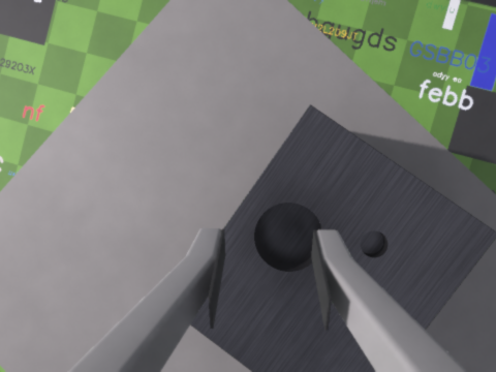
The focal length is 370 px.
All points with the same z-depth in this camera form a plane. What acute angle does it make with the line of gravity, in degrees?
82
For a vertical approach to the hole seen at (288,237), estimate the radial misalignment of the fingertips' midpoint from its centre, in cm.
1.2
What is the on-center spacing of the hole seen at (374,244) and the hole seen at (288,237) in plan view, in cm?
4.9
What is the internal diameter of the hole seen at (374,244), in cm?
1.6
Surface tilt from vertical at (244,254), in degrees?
90
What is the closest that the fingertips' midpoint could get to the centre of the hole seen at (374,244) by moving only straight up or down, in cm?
5.6
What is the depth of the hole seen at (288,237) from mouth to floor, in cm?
2.1
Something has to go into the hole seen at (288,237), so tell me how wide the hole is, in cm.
4.1
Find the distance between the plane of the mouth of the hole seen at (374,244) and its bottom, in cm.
1.1
